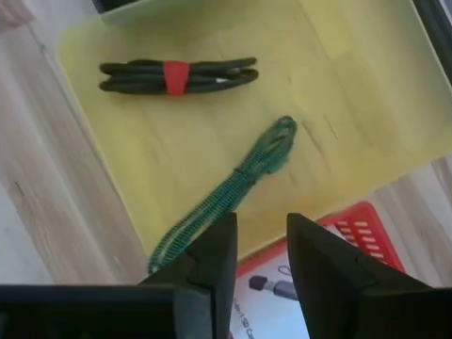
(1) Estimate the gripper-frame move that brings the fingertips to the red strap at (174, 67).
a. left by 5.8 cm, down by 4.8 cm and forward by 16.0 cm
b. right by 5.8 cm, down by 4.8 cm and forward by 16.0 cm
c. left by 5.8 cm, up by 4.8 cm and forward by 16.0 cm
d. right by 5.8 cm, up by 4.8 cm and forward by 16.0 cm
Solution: c. left by 5.8 cm, up by 4.8 cm and forward by 16.0 cm
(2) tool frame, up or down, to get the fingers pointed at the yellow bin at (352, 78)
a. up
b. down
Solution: a. up
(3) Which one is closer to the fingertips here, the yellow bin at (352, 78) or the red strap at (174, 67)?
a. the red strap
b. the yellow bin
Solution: a. the red strap
